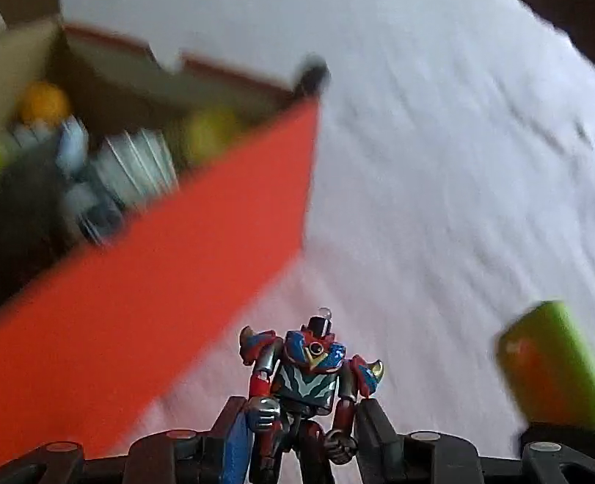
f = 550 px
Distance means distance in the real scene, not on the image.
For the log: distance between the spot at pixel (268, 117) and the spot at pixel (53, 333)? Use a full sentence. The distance from the spot at pixel (268, 117) to the spot at pixel (53, 333) is 7.4 in.
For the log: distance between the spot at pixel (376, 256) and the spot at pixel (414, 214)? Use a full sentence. The distance from the spot at pixel (376, 256) to the spot at pixel (414, 214) is 2.6 in.
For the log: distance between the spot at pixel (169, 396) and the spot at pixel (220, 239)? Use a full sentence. The distance from the spot at pixel (169, 396) to the spot at pixel (220, 239) is 3.6 in.
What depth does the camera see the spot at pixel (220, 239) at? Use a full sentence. The camera sees the spot at pixel (220, 239) at a depth of 10.8 in.
